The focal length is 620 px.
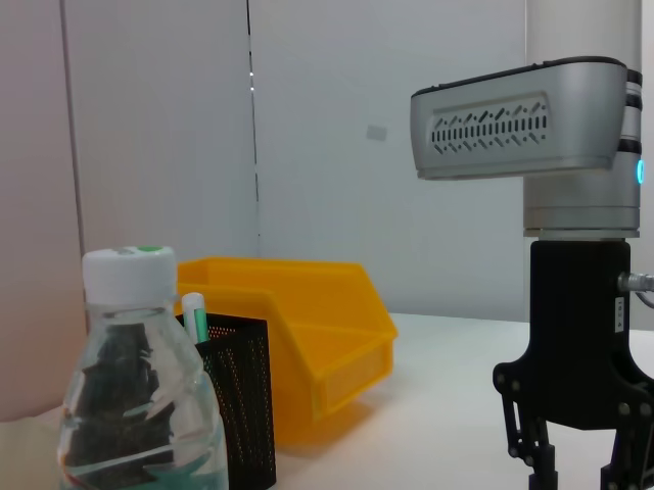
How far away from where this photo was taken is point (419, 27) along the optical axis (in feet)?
2.81

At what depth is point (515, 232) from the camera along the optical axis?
847 millimetres

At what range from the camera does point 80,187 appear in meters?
0.60

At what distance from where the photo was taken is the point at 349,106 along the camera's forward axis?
2.959 feet

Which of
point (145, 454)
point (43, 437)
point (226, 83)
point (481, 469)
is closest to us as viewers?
point (145, 454)

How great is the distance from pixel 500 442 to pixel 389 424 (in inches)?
3.40

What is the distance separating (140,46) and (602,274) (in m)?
0.58

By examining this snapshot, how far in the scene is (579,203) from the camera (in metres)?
0.26

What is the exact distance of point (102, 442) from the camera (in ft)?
0.69

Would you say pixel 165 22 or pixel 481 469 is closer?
pixel 481 469

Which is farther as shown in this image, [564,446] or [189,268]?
[189,268]

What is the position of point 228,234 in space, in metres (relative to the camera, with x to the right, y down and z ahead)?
(-0.130, -0.019, 0.878)

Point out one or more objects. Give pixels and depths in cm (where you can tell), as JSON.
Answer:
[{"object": "pen holder", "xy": [240, 398], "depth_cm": 38.0}, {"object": "trash can", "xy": [306, 336]}]

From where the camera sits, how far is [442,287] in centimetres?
88.7

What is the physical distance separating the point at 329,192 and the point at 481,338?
1.066 ft

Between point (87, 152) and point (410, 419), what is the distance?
0.39m

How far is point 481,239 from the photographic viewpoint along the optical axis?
862 millimetres

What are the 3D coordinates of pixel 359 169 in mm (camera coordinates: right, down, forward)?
(57, -114, 909)
